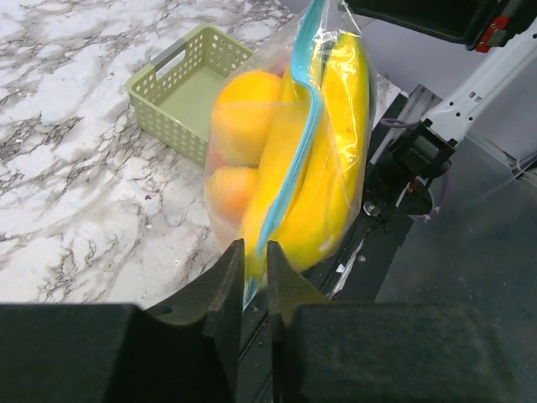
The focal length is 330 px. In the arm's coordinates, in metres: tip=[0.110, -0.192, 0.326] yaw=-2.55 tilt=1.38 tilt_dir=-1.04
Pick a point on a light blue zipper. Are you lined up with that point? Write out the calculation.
Light blue zipper: pixel (309, 127)
Spot straight below the gripper: (196, 334)
Offset right in the picture ≈ 0.028 m
Offset up in the picture ≈ 0.073 m
Picture right, in the arm's axes = (cos(yaw), sin(yaw)) = (cos(-2.55), sin(-2.55)) = (-0.830, -0.558)
Picture up, in the arm's axes = (-sin(yaw), cos(yaw)) = (0.558, -0.830)
Move = offset right · picture right + offset up · picture up = 0.028 · (-0.830, -0.558) + 0.073 · (0.558, -0.830) = (0.017, -0.076) m
Goal = tip + move = (0.110, -0.192) + (0.017, -0.076) = (0.127, -0.268) m
Length of the move = √(0.017² + (-0.076)²) = 0.078 m
Lined up (within 0.02 m)? 0.078 ≥ 0.02, so no
